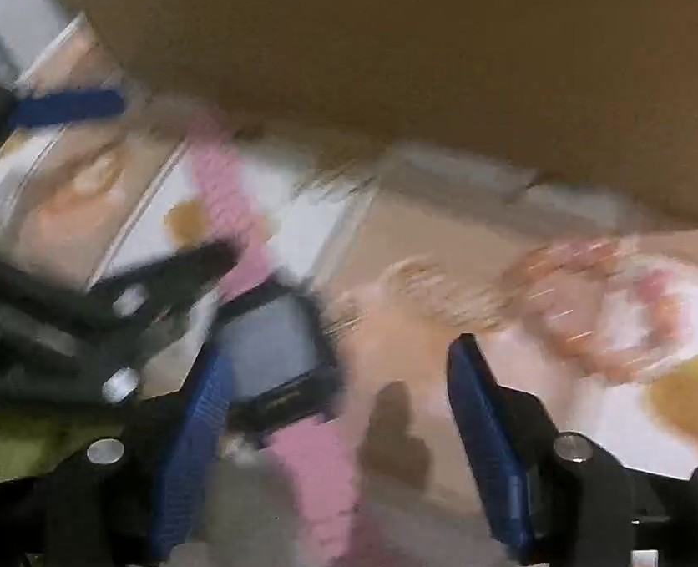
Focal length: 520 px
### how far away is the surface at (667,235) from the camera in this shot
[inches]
6.3 in, roughly.

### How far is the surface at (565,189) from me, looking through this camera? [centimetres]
18.1 cm, roughly.

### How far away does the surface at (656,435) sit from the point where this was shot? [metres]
About 0.128 m from the camera.

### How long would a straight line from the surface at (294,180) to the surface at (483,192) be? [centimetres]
It comes to 7.7 cm.

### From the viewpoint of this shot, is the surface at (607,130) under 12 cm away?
no

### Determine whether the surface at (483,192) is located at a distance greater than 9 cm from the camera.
yes

